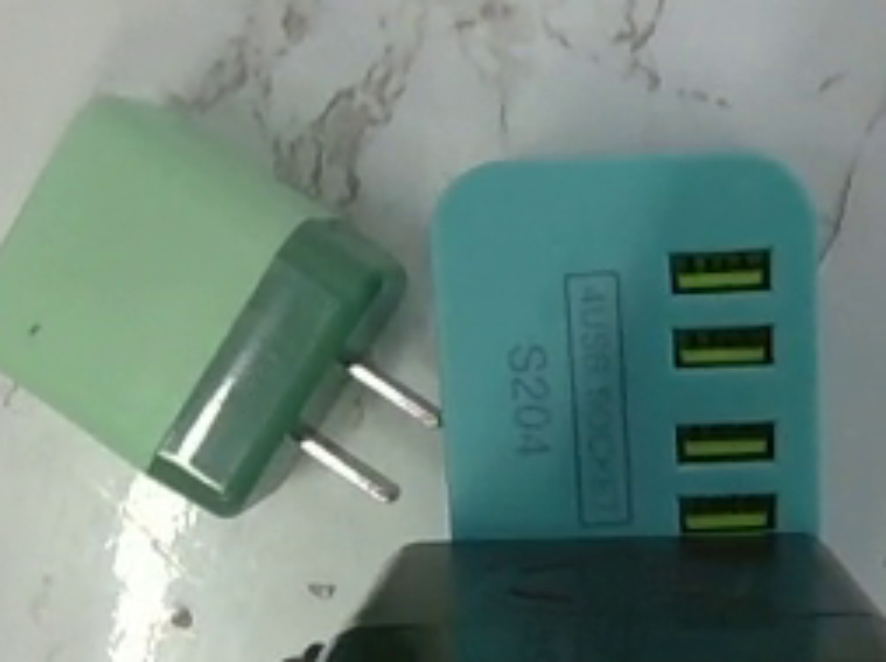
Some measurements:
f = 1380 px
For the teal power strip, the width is 46 mm.
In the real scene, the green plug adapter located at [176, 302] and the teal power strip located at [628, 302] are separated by 58 mm, point to point.
